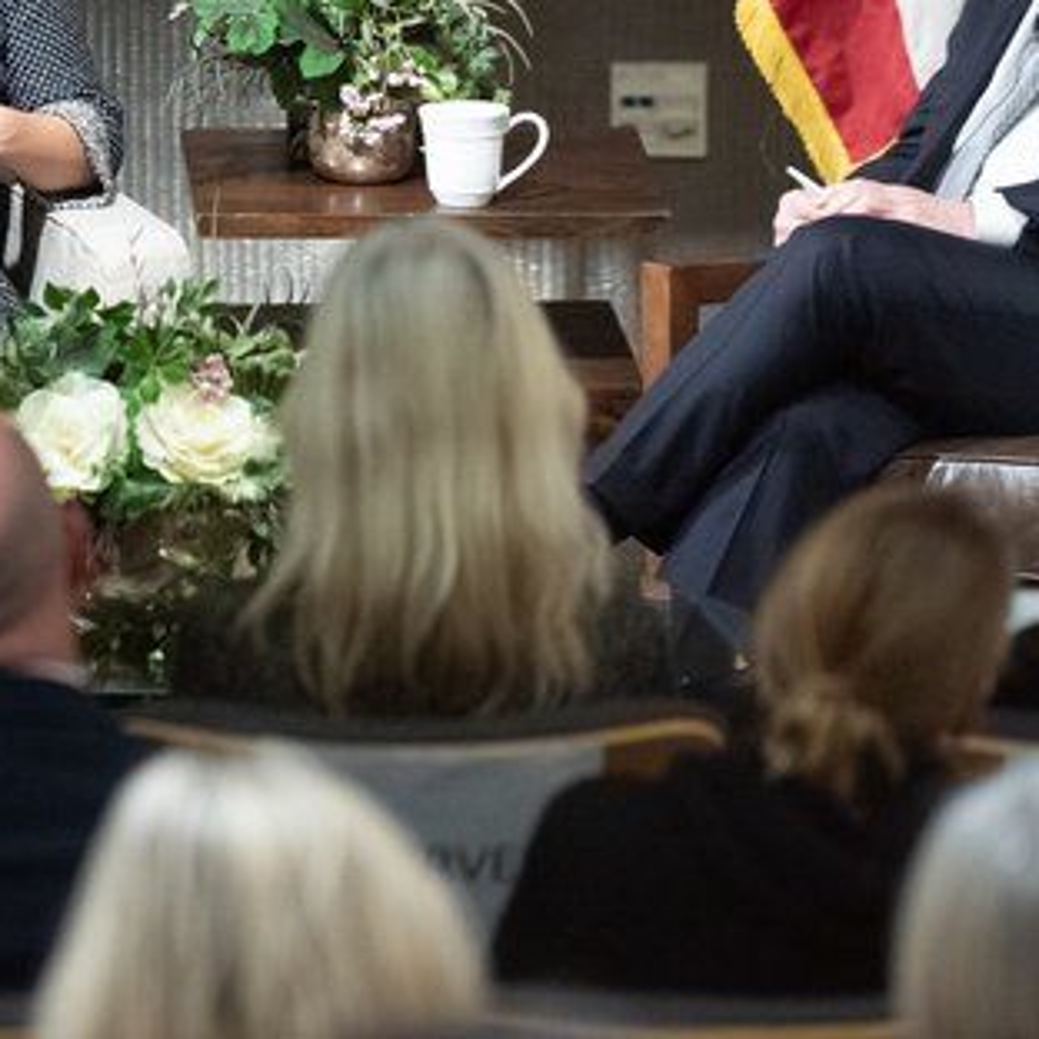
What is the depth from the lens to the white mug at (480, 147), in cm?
856.2
